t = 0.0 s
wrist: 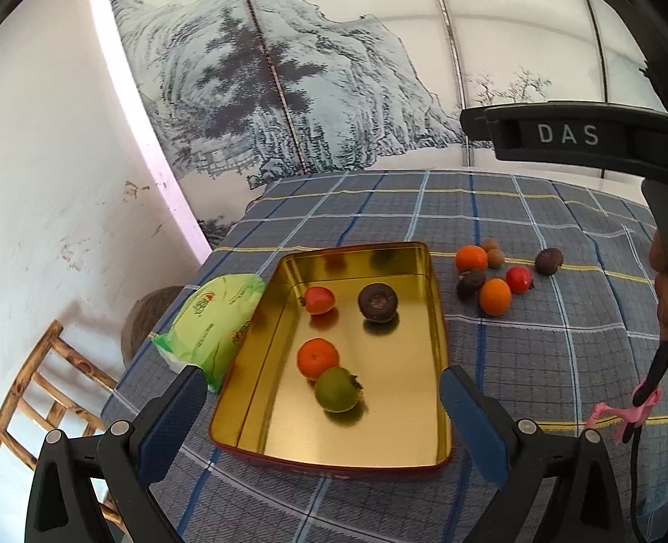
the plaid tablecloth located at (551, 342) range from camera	210 mm
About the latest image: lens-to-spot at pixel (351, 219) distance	482 mm
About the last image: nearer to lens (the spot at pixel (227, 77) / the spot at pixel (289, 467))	The spot at pixel (289, 467)
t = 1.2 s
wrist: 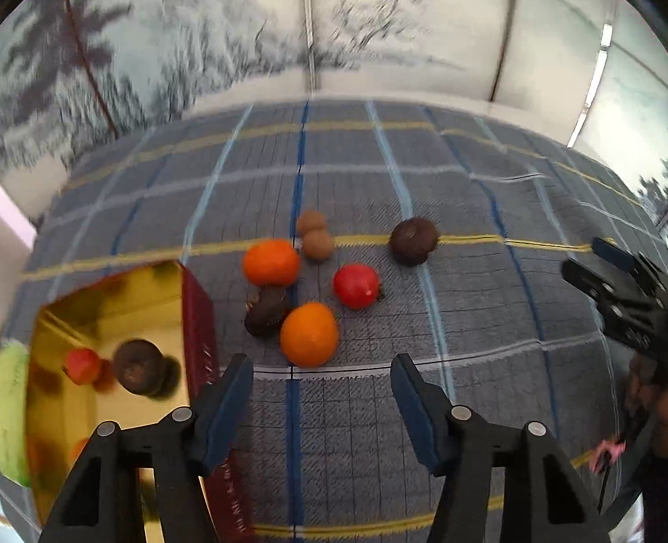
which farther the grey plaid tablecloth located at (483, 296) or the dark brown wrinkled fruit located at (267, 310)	The grey plaid tablecloth
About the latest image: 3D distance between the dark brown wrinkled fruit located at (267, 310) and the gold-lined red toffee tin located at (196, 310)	46 mm
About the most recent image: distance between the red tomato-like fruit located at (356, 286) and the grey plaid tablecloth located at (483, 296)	111 mm
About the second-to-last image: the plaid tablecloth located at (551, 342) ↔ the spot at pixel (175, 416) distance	307 mm
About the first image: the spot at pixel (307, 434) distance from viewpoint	205 mm
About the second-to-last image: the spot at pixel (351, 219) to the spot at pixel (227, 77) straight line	609 mm
